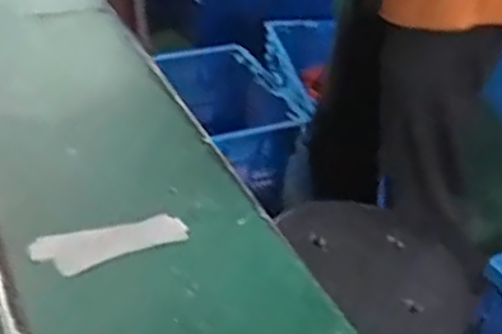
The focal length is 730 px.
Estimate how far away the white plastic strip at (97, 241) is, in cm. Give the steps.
Opposite edges: (30, 259), (189, 229)
Physical size: about 16.1 cm
Size in the image = sqrt((189 - 30)^2 + (259 - 229)^2) = 162 px
Depth = focal length * physical size / size in the image = 730 * 16.1 / 162 = 72.5 cm
